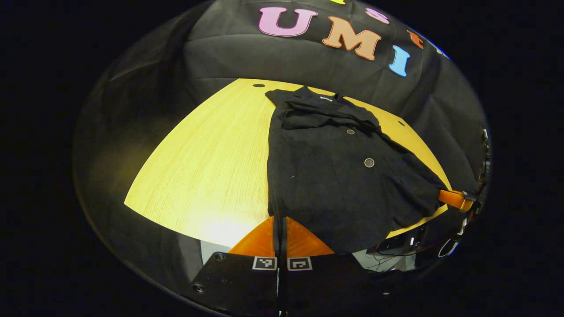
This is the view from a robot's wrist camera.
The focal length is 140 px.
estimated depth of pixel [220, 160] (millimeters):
224
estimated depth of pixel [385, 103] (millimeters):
632
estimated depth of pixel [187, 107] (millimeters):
677
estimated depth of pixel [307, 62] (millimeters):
568
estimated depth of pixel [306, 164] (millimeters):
241
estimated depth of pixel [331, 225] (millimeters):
162
